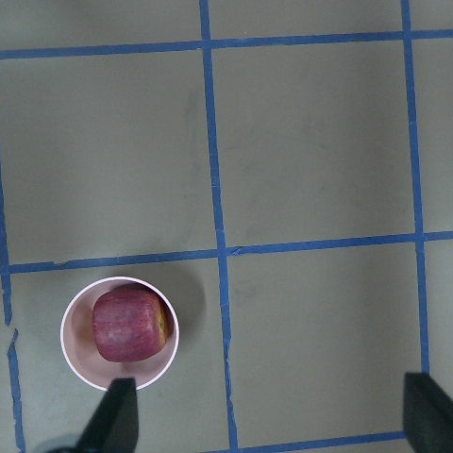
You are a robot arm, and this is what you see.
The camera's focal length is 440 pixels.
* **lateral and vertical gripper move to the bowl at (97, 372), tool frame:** 162 millimetres left and 129 millimetres down.
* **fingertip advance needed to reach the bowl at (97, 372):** 297 millimetres.
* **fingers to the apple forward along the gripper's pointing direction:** 268 millimetres.
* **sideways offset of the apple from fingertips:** 119 millimetres left.
